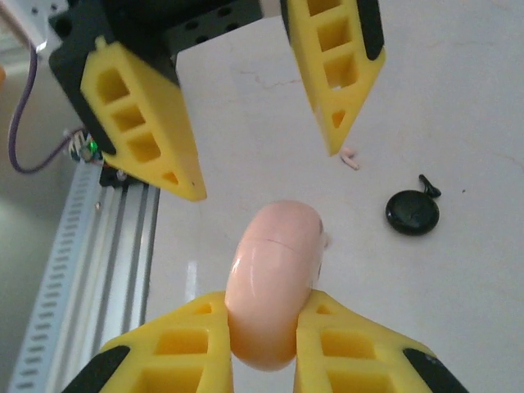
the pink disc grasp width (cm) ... 2.0
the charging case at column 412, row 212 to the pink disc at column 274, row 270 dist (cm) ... 27.8
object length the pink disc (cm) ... 4.4
